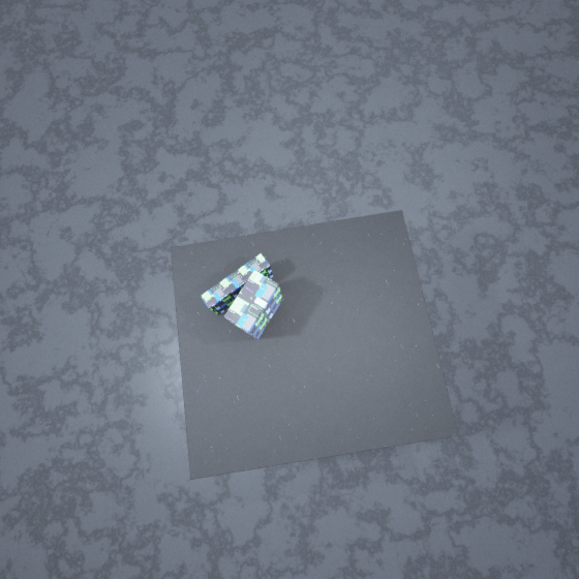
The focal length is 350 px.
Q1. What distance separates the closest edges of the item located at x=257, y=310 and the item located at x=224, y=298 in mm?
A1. 10mm

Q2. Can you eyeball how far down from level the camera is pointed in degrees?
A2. 77 degrees

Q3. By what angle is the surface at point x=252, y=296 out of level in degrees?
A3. 0 degrees

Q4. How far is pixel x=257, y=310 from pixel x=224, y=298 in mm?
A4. 136mm

